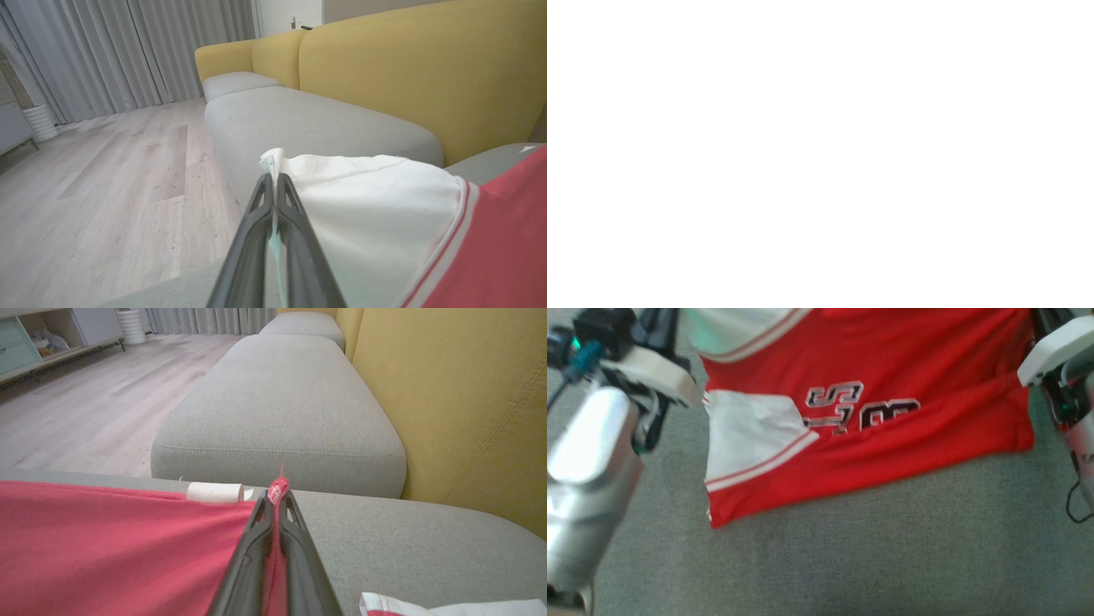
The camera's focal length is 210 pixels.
Compute the norm of the vector from the point at x=262, y=38 to the point at x=176, y=46. [meters]
1.51
Taking depth into account, what's the distance between the point at x=503, y=77 and the point at x=195, y=289, in meters?
0.78
Give me the range from the camera to the point at x=262, y=38. [meters]
2.06
